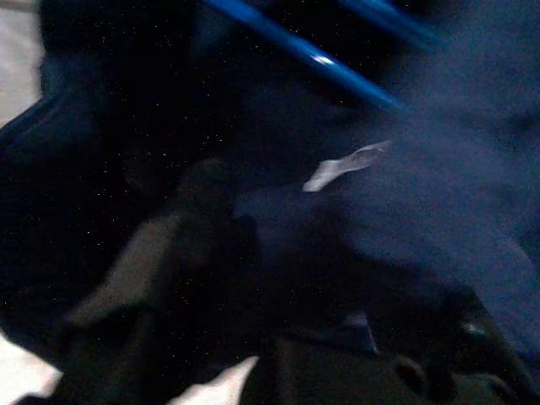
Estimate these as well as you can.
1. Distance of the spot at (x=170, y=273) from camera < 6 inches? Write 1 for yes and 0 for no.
1
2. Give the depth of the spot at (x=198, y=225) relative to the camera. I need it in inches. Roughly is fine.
~3 inches
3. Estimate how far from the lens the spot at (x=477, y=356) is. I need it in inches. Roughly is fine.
~3 inches
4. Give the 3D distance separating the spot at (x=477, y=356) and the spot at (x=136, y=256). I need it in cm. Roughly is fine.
~7 centimetres
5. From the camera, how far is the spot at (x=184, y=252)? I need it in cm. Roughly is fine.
~7 centimetres
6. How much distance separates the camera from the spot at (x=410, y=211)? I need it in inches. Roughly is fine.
~3 inches
